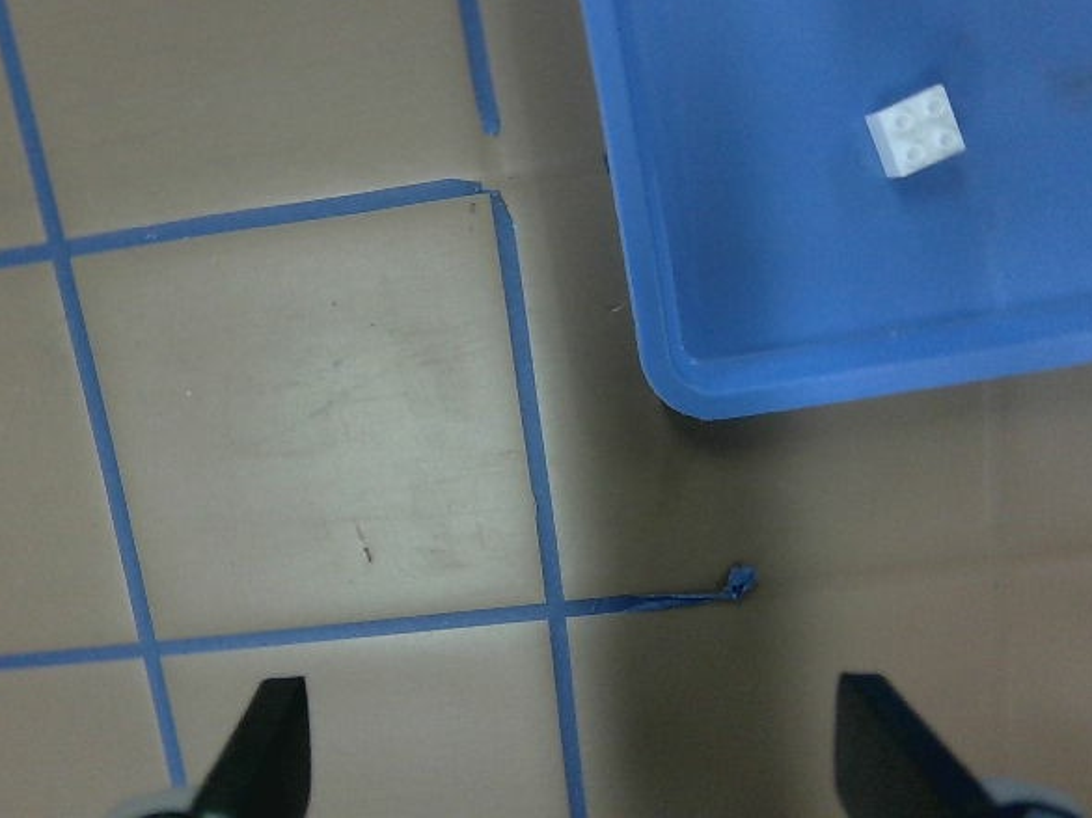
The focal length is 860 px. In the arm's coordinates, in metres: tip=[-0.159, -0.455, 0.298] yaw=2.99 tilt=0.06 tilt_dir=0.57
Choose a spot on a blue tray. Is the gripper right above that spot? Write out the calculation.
Blue tray: at (800, 276)
Going straight down, the gripper lands at: (563, 392)
Gap right in the picture: about 0.122 m
Gap up in the picture: about 0.059 m
Picture right, in the arm's axes = (cos(yaw), sin(yaw)) = (cos(2.99), sin(2.99)) = (-0.989, 0.151)
Picture up, in the arm's axes = (-sin(yaw), cos(yaw)) = (-0.151, -0.989)
Move = gap right * picture right + gap up * picture up = 0.122 * (-0.989, 0.151) + 0.059 * (-0.151, -0.989) = (-0.130, -0.040) m
New position = tip + move = (-0.159, -0.455) + (-0.130, -0.040) = (-0.289, -0.495) m
Length of the move = sqrt((-0.130)^2 + (-0.040)^2) = 0.136 m
Lined up (within 0.02 m)? 0.136 >= 0.02, so no
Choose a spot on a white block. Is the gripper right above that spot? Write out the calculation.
White block: at (917, 133)
Going straight down, the gripper lands at: (563, 392)
Gap right in the picture: about 0.169 m
Gap up in the picture: about 0.127 m
Picture right, in the arm's axes = (cos(yaw), sin(yaw)) = (cos(2.99), sin(2.99)) = (-0.989, 0.151)
Picture up, in the arm's axes = (-sin(yaw), cos(yaw)) = (-0.151, -0.989)
Move = gap right * picture right + gap up * picture up = 0.169 * (-0.989, 0.151) + 0.127 * (-0.151, -0.989) = (-0.186, -0.100) m
New position = tip + move = (-0.159, -0.455) + (-0.186, -0.100) = (-0.345, -0.555) m
Length of the move = sqrt((-0.186)^2 + (-0.100)^2) = 0.211 m
Lined up (within 0.02 m)? 0.211 >= 0.02, so no
